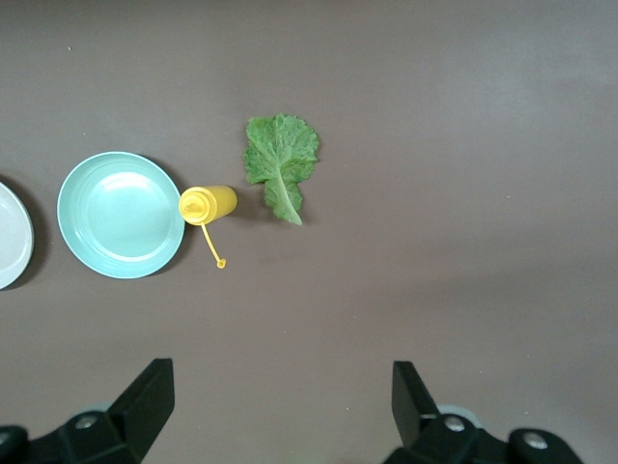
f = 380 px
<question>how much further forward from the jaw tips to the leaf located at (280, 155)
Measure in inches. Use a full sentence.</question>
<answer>In the gripper's forward direction, the gap from the tips to the leaf located at (280, 155) measures 16.6 in.</answer>
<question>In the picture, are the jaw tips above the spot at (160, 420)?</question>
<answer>Yes.</answer>
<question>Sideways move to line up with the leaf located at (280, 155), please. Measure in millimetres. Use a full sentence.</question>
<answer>To line the gripper up with the leaf located at (280, 155), it needs to move 32 mm to the left.</answer>
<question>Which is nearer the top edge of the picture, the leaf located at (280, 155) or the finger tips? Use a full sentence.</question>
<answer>The leaf located at (280, 155) is nearer the top of the picture than the finger tips.</answer>
